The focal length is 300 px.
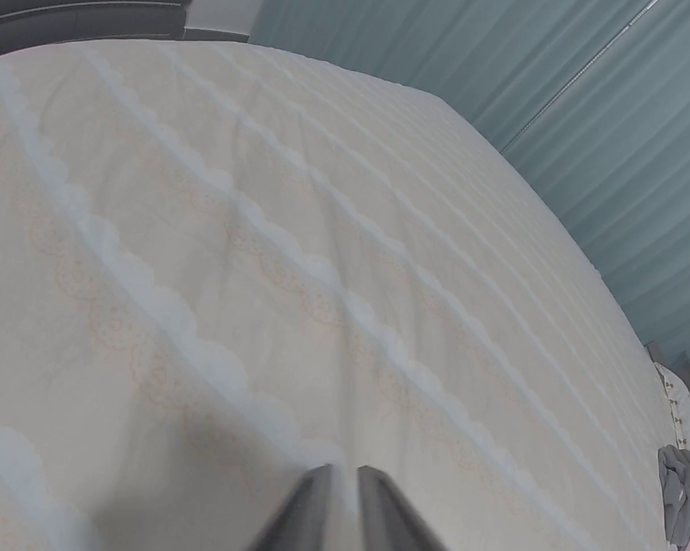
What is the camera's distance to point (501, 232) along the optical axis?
1.283 ft

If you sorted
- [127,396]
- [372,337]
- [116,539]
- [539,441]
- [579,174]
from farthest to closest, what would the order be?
[579,174] → [539,441] → [372,337] → [127,396] → [116,539]

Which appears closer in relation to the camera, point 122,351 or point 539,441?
point 122,351

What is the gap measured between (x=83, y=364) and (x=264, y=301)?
0.080 m

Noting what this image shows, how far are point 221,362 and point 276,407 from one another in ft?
0.093

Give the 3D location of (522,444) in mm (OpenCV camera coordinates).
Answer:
(128, 116, 170)

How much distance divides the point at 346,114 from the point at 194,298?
1.042 feet

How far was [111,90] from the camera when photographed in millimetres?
172

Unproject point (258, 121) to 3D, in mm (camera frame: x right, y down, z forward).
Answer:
(-71, -131, 236)

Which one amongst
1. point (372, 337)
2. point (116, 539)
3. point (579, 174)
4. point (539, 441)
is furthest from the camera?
point (579, 174)

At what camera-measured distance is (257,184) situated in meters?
0.185

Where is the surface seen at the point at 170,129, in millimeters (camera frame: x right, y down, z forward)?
(-118, -103, 179)

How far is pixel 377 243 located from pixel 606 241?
5.045 feet

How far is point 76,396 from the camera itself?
0.241 feet

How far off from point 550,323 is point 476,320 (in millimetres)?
174

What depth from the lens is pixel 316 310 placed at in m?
0.148

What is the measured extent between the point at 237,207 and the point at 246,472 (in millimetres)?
135

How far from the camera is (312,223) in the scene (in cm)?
18.8

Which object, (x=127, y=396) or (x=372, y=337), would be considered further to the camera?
(x=372, y=337)

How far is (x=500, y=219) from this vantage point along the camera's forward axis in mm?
429

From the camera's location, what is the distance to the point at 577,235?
1.211m

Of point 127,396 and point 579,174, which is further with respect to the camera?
point 579,174

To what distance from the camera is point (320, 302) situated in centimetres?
15.2
